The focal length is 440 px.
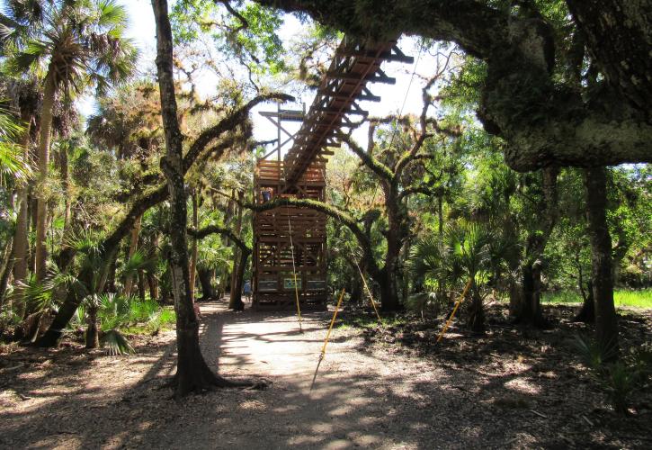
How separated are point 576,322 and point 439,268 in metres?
6.48

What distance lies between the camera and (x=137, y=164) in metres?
13.5

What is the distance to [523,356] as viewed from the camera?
9.06m

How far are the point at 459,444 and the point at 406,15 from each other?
190 inches

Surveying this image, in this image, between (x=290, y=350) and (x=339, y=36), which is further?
(x=339, y=36)

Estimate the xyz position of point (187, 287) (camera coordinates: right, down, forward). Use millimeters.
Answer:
(-1951, 880, 6258)

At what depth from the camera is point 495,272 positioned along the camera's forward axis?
11.1 m

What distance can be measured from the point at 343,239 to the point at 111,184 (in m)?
14.3

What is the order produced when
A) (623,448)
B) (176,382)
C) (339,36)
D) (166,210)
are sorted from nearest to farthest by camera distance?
(623,448), (176,382), (339,36), (166,210)

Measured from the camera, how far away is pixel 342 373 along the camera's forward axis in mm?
7703

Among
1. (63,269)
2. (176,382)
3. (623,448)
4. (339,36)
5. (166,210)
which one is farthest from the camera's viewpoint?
(166,210)

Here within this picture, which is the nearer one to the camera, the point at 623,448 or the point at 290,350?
the point at 623,448

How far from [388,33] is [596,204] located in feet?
17.1

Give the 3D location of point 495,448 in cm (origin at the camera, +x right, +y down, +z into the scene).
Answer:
(167, 220, 438)

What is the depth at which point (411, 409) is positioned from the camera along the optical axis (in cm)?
564

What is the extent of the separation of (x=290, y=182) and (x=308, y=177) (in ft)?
3.96

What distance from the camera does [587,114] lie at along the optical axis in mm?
3920

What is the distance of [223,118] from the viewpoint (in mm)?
11688

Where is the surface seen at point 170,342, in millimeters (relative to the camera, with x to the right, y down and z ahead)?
(-4107, 3098, 11727)

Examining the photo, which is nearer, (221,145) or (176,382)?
(176,382)

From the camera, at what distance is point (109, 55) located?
414 inches

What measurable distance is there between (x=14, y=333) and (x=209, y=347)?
4.47 metres

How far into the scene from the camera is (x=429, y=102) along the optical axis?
1577 cm
